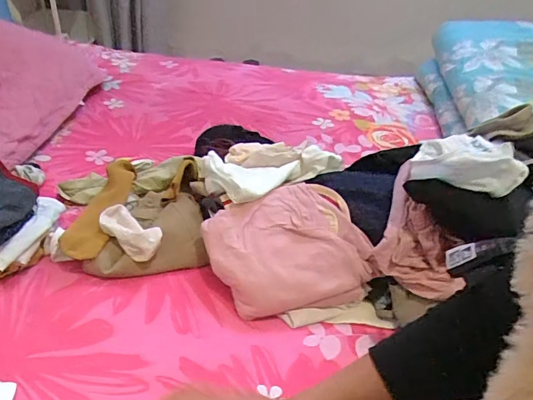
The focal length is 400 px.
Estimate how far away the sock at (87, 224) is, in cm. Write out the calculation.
Opposite edges: (130, 159), (66, 255)
Actual size ≈ 20.4 cm
Apparent size = √((130 − 66)² + (255 − 159)²) = 115 px
Distance = focal length × actual size / apparent size = 400 × 20.4 / 115 = 71.0 cm
